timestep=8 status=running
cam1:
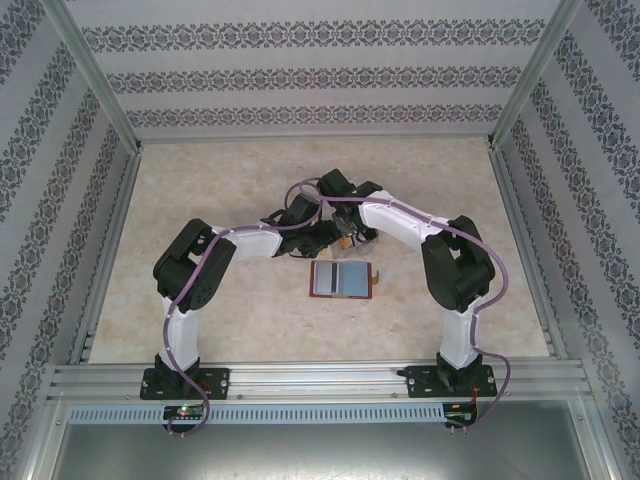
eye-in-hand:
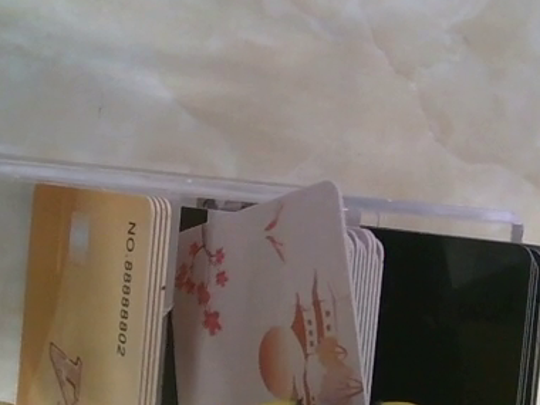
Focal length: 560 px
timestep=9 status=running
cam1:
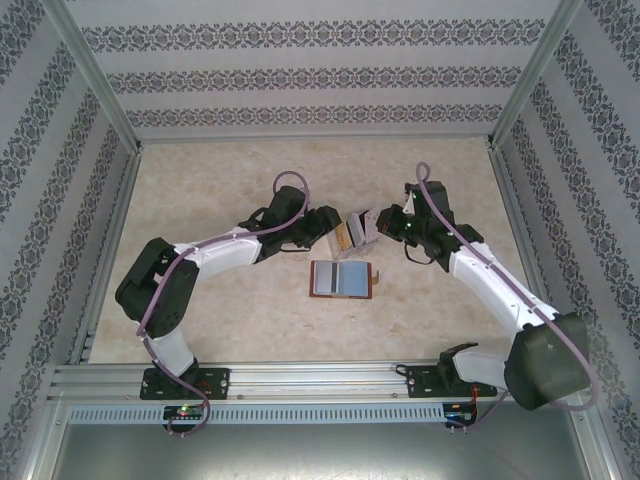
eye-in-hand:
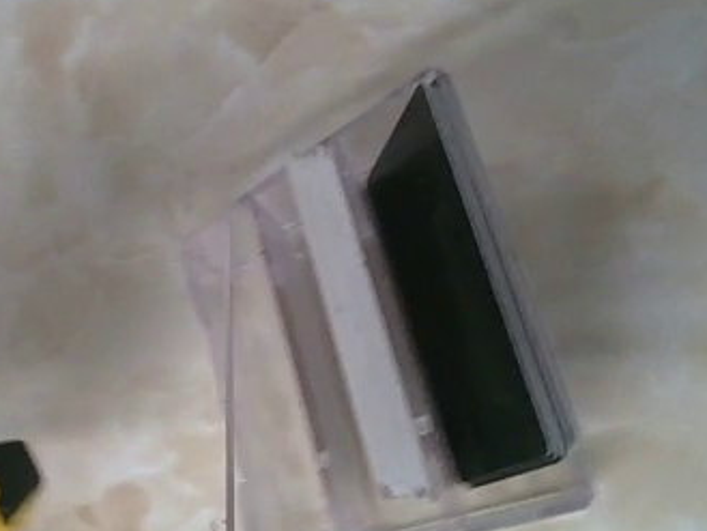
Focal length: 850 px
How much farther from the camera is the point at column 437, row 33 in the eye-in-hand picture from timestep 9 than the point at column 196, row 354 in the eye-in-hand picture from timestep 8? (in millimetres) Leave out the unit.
169
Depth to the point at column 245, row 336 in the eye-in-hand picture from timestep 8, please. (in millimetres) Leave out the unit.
100
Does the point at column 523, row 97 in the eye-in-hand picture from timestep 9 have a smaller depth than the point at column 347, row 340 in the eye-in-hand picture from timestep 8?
Nope
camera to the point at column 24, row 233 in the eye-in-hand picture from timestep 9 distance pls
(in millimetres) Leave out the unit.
366
